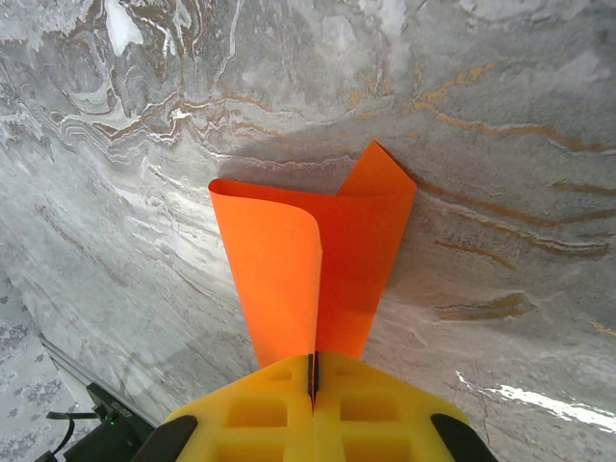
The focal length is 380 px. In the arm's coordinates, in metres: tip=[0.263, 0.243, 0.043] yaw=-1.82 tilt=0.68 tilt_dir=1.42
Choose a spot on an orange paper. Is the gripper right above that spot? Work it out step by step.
Orange paper: pixel (311, 257)
Spot straight below the gripper: (370, 313)
Offset right in the image ≈ -0.019 m
Offset up in the image ≈ 0.014 m
Image right, in the arm's axes = (cos(yaw), sin(yaw)) = (cos(-1.82), sin(-1.82)) = (-0.247, -0.969)
Image up, in the arm's axes = (-sin(yaw), cos(yaw)) = (0.969, -0.247)
Move = offset right × image right + offset up × image up = -0.019 × (-0.247, -0.969) + 0.014 × (0.969, -0.247) = (0.018, 0.015) m
Target = tip + move = (0.263, 0.243) + (0.018, 0.015) = (0.281, 0.258) m
Distance to move = √(0.018² + 0.015²) = 0.023 m
Lined up (within 0.02 m)? 0.023 ≥ 0.02, so no
